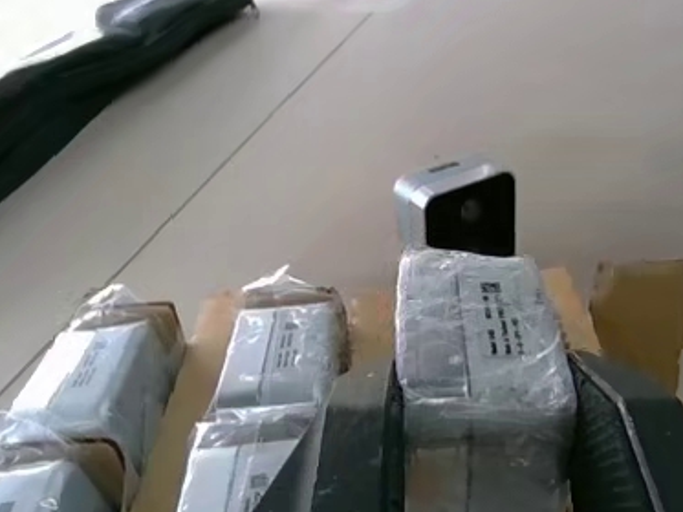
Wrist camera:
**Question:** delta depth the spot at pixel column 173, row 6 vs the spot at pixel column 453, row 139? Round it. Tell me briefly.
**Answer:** Just about 19 centimeters.

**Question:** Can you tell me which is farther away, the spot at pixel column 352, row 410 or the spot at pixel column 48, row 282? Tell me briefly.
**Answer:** I think the spot at pixel column 48, row 282.

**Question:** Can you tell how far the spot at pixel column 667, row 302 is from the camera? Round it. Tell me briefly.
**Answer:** About 17 centimeters.

